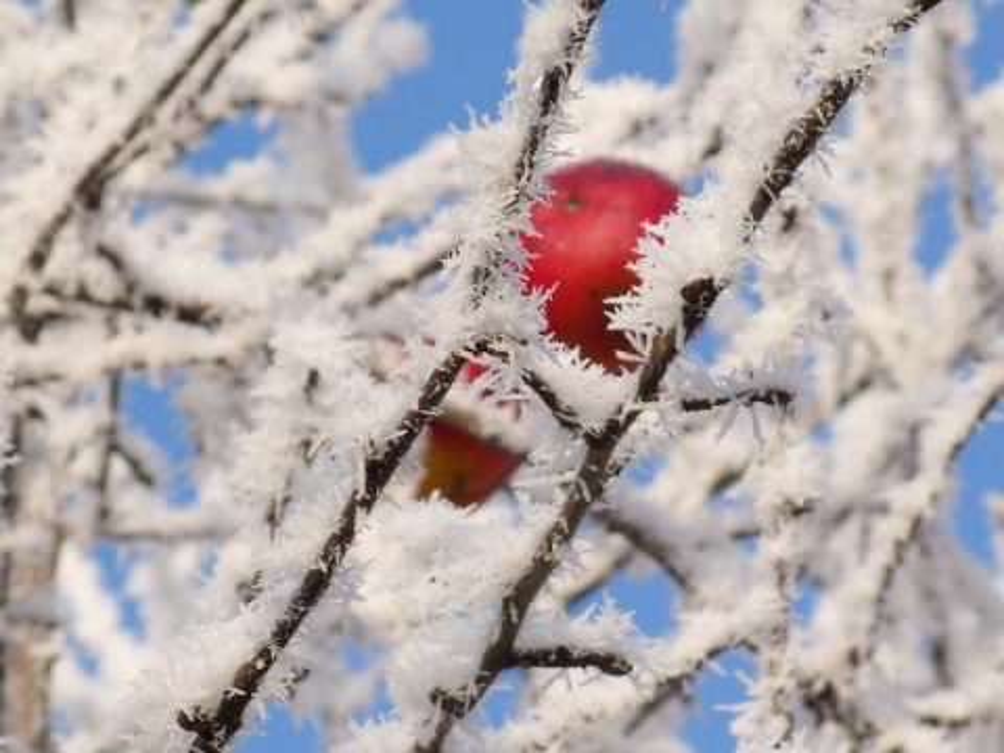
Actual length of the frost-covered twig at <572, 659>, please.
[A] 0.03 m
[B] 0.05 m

[A]

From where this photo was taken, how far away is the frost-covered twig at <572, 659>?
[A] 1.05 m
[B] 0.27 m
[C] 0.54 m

[C]

